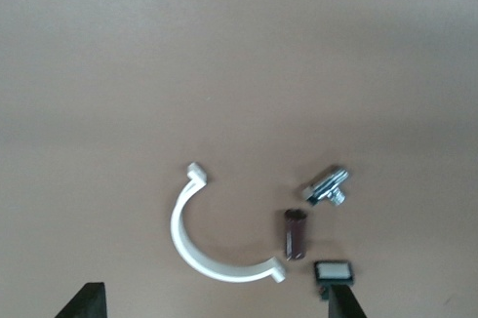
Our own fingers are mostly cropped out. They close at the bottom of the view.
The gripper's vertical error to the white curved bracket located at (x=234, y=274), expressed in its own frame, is 12.2 cm down.
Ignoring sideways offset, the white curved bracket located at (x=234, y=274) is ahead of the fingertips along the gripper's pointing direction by 34.3 cm.
